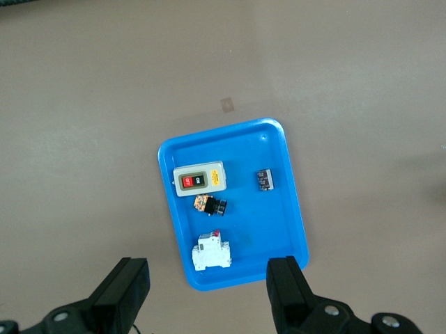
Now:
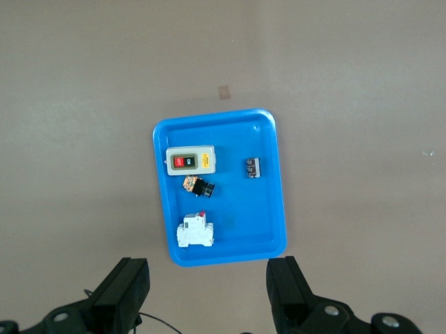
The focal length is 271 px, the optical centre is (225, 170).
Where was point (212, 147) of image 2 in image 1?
[220, 162]
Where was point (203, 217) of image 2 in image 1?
[218, 237]
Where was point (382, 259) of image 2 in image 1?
[413, 263]
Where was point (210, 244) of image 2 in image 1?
[228, 265]
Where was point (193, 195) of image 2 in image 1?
[205, 215]
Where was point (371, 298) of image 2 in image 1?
[406, 307]
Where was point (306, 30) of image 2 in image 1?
[306, 33]
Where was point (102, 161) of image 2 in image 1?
[107, 187]
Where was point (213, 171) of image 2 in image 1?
[224, 188]
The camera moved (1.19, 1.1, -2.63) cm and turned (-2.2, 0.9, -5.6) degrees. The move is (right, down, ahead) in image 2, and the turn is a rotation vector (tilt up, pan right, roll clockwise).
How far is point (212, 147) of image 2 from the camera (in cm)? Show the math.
Same point in image 1: (220, 162)
Lens distortion: small
With the camera's turn undone = (220, 162) rotated by (2.2, -0.9, 5.6) degrees = (217, 151)
Disparity in x = 217 - 212 = 5 px, too small to triangulate
Depth: about 56.1 cm
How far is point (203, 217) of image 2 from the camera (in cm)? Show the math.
Same point in image 1: (218, 237)
Lens distortion: small
With the camera's turn undone = (218, 237) rotated by (2.2, -0.9, 5.6) degrees = (208, 225)
Disparity in y = 225 - 217 = 8 px, too small to triangulate
Depth: about 58.6 cm
